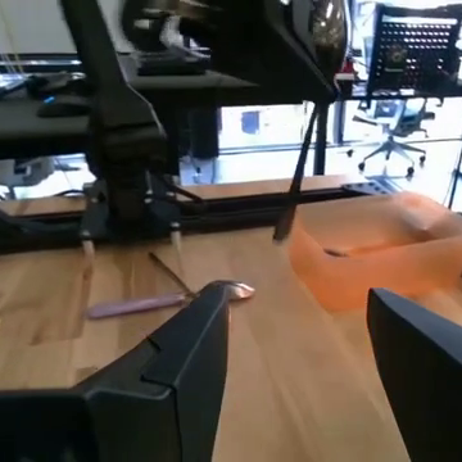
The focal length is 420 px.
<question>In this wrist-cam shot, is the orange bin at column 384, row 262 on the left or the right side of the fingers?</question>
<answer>Right.</answer>
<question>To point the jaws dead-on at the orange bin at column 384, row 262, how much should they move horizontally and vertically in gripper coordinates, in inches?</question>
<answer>Right: 4.0 inches, down: 4.7 inches.</answer>
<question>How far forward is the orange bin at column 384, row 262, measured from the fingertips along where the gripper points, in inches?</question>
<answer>11.1 inches.</answer>
